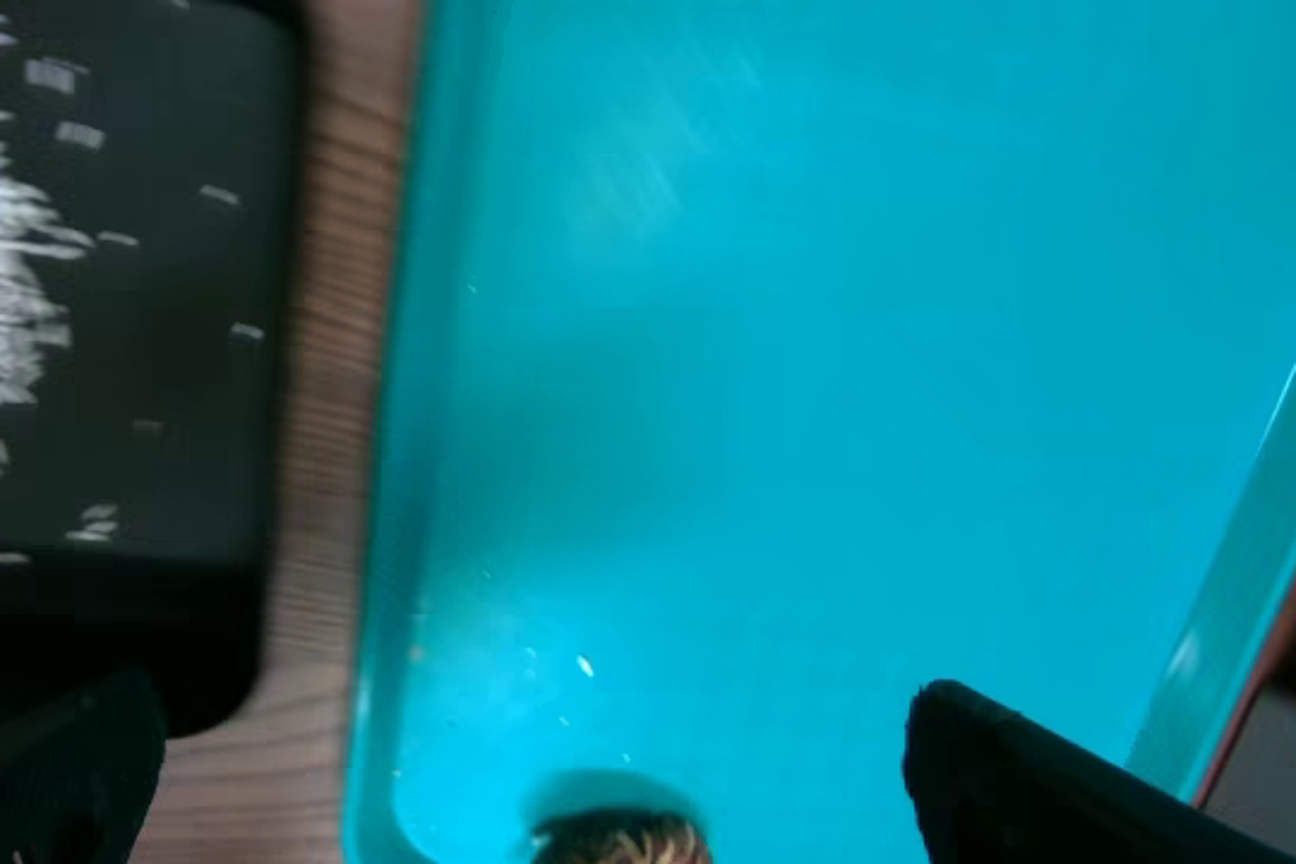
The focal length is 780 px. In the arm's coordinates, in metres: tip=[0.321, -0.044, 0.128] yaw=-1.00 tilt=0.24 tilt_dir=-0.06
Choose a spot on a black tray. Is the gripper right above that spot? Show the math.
Black tray: at (142, 435)
Spot straight below the gripper: (467, 431)
Gap right in the picture: about -0.087 m
Gap up in the picture: about 0.001 m
Picture right, in the arm's axes = (cos(yaw), sin(yaw)) = (cos(-1.00), sin(-1.00)) = (0.540, -0.841)
Picture up, in the arm's axes = (-sin(yaw), cos(yaw)) = (0.841, 0.540)
Move = gap right * picture right + gap up * picture up = -0.087 * (0.540, -0.841) + 0.001 * (0.841, 0.540) = (-0.046, 0.074) m
Goal = tip + move = (0.321, -0.044) + (-0.046, 0.074) = (0.275, 0.030) m
Length of the move = sqrt((-0.046)^2 + 0.074^2) = 0.087 m
Lined up (within 0.02 m)? 0.087 >= 0.02, so no
